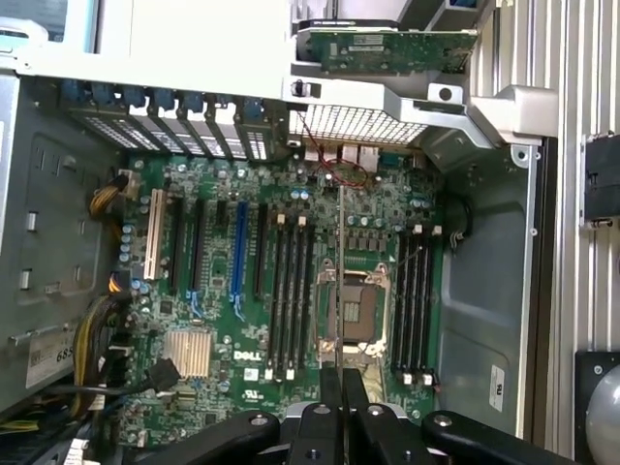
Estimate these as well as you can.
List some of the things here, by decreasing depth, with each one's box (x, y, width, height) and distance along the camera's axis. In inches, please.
- thin red wire: [297, 112, 72, 77], 15.2 in
- green motherboard: [116, 154, 327, 294], 15.0 in
- black cable connector: [145, 358, 36, 34], 12.6 in
- black cable connector: [108, 174, 21, 17], 12.6 in
- black cable connector: [108, 291, 25, 15], 12.2 in

